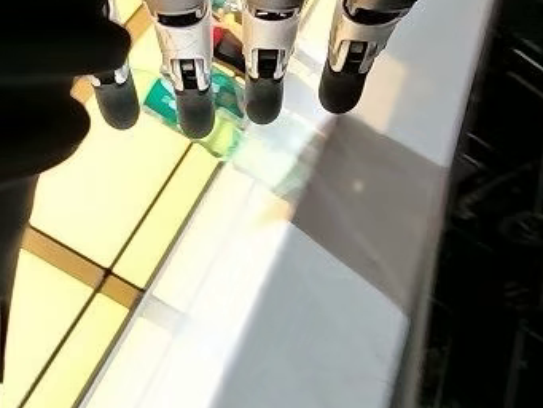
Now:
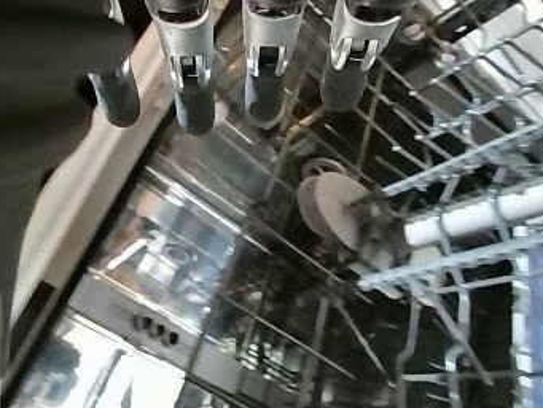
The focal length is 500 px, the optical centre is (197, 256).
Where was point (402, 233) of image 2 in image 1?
out of view
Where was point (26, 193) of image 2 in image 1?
on the gripper
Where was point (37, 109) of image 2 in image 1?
on the gripper
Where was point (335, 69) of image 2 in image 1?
on the gripper
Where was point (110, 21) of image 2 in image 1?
on the gripper
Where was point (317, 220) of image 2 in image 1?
out of view
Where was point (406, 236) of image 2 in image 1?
out of view
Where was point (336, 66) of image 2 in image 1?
on the gripper
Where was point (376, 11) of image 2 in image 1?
on the gripper
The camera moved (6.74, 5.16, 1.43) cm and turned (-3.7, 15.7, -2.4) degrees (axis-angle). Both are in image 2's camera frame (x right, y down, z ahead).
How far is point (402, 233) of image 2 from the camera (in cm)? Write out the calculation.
Match in image 1: out of view, so can't triangulate
Depth by eye ≈ 33.9 cm
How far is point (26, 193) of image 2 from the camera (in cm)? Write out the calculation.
Match in image 1: it moves with the camera, so can't triangulate
Depth by eye ≈ 6.0 cm
